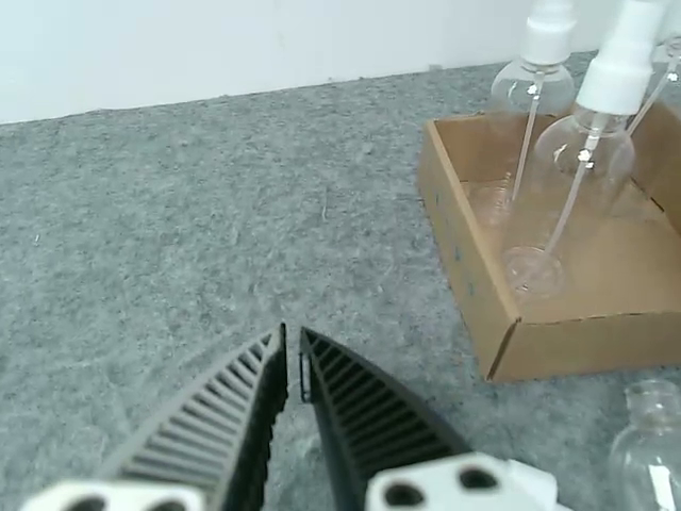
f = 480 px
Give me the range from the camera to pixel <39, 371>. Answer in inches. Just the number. 9.6
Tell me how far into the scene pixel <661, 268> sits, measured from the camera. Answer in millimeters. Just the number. 275
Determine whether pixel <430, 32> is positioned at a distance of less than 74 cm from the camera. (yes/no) Yes.
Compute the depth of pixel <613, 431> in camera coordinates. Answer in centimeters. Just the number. 21.4
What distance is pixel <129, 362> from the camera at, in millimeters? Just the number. 245
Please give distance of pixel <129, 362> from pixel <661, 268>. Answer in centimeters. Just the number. 29.6
